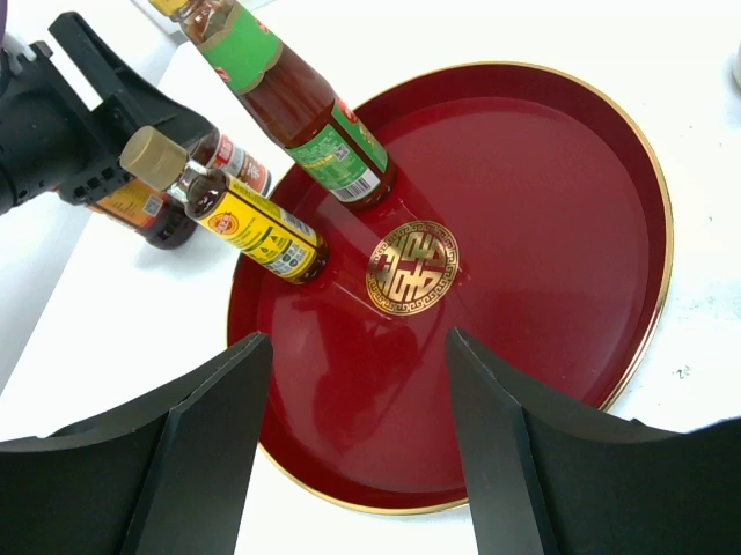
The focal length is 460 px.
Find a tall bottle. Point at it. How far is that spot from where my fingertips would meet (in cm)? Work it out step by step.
Where the fingertips would meet: at (357, 340), depth ≈ 14.9 cm
Tall bottle: at (307, 116), depth ≈ 27.5 cm
Forward = object depth − fingertip depth = 27.5 − 14.9 = 12.6 cm
Right of the fingertips ≈ -3.4 cm
Down from the fingertips ≈ -11.9 cm
Distance = √(forward² + right² + down²) = √(12.6² + (-3.4)² + (-11.9)²) = 17.7 cm
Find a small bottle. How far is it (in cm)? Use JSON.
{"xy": [246, 221], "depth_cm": 29.4}
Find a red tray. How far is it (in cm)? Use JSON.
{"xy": [556, 231], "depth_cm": 26.3}
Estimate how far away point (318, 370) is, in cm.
31.5
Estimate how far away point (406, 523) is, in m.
0.247
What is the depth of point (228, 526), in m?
0.106
